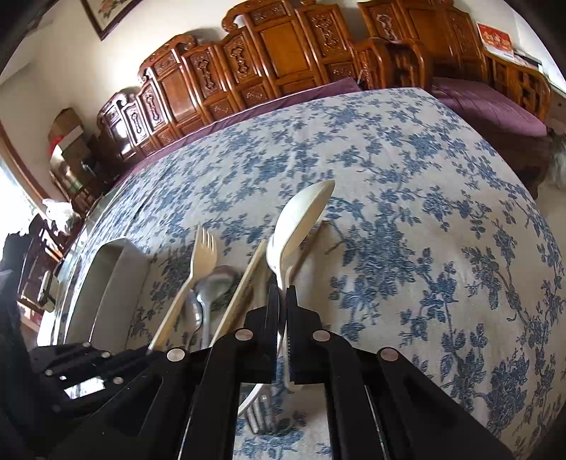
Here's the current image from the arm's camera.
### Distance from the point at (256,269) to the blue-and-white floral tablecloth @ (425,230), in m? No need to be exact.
0.16 m

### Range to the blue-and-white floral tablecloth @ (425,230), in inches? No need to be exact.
7 in

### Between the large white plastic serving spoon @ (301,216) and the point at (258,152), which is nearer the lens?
The large white plastic serving spoon @ (301,216)

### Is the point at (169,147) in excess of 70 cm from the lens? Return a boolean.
True

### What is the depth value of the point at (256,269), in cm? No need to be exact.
20 cm

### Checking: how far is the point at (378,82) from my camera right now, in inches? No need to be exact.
20 in

